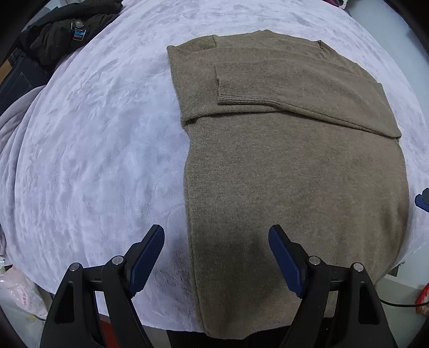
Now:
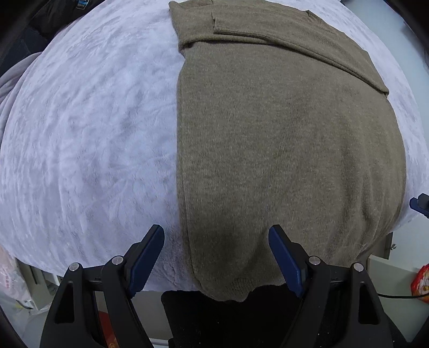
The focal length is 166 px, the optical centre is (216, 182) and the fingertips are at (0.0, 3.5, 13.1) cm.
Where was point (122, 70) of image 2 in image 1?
[126, 148]
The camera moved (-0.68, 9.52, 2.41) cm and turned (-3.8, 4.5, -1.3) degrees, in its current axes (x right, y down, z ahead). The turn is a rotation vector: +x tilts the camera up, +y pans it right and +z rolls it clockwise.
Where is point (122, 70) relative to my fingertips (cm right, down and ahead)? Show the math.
In image 1: (126, 148)
Lens distortion: too large to triangulate
Depth ≈ 16.1 cm
Right of the camera ≈ -12.9 cm
Down from the camera ≈ -15.4 cm
Offset = (right, down, depth) − fingertips = (-12.9, -15.4, 16.1) − (0.0, 3.5, 13.1) = (-12.9, -18.9, 3.0) cm
Would closing now pinch that exact spot? no
